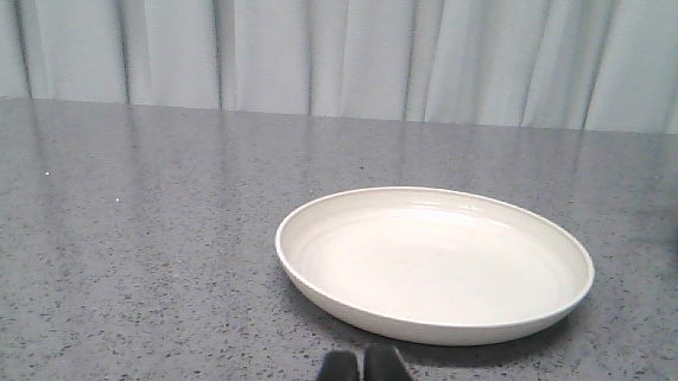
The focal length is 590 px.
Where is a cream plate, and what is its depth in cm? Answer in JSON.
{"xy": [436, 261], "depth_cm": 39.7}
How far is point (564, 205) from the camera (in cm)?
52.6
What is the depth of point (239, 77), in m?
0.778
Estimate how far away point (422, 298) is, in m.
0.354
